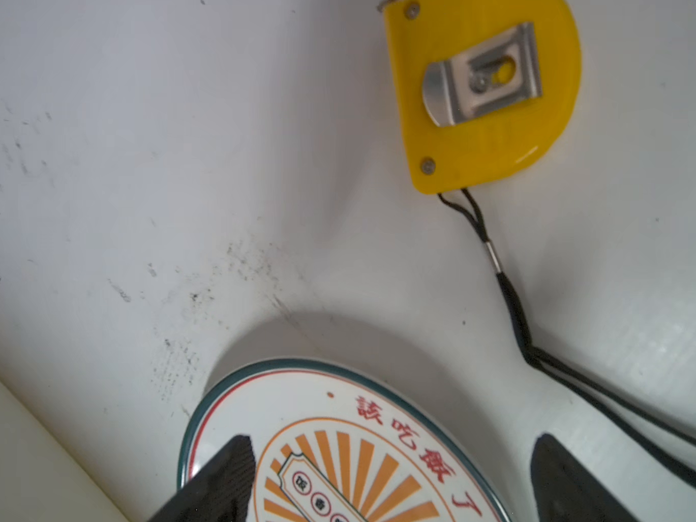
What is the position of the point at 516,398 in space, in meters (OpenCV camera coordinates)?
(0.065, 0.049, 0.123)

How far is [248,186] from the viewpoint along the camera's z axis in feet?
0.559

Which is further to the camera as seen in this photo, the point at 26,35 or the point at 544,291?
the point at 26,35

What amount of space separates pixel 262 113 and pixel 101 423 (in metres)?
0.218

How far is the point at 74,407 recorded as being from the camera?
10.19 inches

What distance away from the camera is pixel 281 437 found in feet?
0.574

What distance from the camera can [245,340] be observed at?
18.5cm

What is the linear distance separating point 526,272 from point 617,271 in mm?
28

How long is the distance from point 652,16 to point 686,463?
0.132 meters

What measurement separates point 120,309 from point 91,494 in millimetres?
115

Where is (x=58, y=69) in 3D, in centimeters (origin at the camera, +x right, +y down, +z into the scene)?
(-16.8, -10.5, 22.6)

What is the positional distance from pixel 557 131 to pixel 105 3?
236mm

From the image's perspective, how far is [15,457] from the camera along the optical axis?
9.56 inches

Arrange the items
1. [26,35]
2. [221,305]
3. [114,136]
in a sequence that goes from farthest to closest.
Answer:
[26,35] > [114,136] > [221,305]

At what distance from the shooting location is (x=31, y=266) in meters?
0.264

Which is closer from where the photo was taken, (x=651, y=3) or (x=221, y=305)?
(x=651, y=3)

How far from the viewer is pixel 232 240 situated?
180 mm

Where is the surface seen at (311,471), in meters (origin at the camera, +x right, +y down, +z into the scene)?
(-0.016, 0.095, 0.170)

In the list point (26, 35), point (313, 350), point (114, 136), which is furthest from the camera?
point (26, 35)

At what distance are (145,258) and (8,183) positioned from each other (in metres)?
0.137

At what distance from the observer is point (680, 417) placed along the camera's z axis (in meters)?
0.098

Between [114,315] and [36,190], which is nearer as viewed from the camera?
[114,315]

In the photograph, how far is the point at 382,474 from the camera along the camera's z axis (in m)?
0.152
